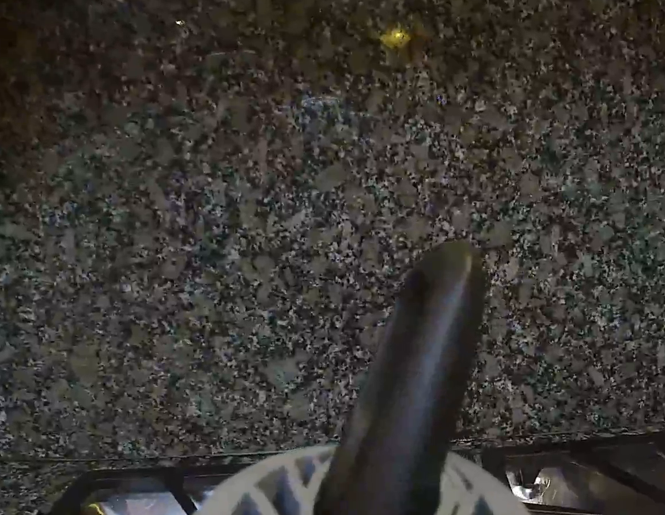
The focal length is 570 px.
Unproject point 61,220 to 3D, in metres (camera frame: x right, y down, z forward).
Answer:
(-0.221, -0.031, 0.453)

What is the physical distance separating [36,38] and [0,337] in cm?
25.2

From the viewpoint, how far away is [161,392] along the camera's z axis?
1.583ft

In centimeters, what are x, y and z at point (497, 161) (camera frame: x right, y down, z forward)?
(13.0, -7.7, 43.9)

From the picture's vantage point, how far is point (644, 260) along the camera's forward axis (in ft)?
1.484

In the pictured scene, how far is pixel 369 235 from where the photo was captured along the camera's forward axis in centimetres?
45.2

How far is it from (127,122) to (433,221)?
0.828 ft

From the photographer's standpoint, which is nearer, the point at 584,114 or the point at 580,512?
the point at 580,512

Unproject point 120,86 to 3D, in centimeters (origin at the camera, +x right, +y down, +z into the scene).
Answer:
(-16.4, -13.3, 43.2)

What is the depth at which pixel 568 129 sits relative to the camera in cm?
43.3

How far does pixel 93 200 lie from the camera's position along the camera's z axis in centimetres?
45.0

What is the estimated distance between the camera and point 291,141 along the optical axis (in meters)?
0.438

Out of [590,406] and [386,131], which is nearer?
[386,131]

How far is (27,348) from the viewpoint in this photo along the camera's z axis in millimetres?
476

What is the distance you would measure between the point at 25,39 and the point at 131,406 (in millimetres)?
313

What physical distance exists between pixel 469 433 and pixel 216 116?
13.49 inches

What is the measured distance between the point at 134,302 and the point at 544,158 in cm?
35.4

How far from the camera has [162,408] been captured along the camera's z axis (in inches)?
19.12

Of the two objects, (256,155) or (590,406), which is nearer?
(256,155)

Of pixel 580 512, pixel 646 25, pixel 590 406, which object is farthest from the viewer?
pixel 590 406

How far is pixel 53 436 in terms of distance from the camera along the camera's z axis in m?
0.493

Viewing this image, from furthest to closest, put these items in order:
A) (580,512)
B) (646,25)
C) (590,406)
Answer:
(590,406) > (646,25) > (580,512)

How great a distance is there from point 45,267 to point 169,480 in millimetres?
204
